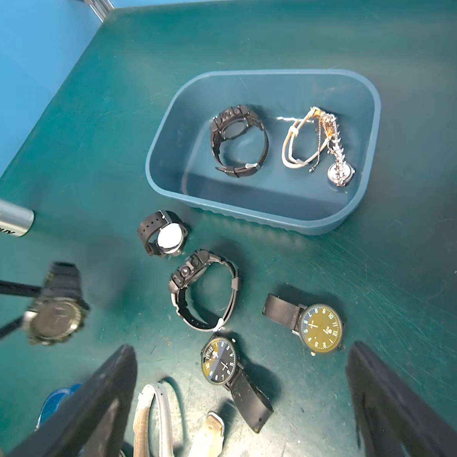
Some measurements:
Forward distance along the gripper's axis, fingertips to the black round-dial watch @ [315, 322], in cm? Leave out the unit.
11
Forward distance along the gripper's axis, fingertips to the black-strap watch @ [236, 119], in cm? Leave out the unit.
27
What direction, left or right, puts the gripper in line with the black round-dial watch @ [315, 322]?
right
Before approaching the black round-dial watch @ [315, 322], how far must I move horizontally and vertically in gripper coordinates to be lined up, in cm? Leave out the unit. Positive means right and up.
(+7, -10)
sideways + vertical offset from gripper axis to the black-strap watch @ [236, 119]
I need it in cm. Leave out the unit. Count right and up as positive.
(+0, +5)
